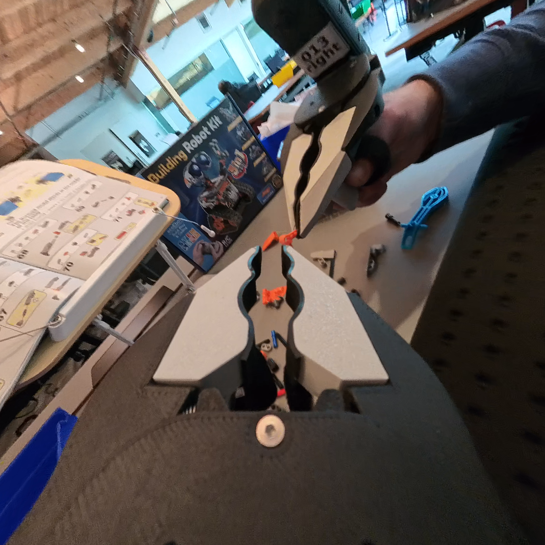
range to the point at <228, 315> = 84 mm.
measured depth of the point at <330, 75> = 205 mm.
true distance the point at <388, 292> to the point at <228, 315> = 215 mm.
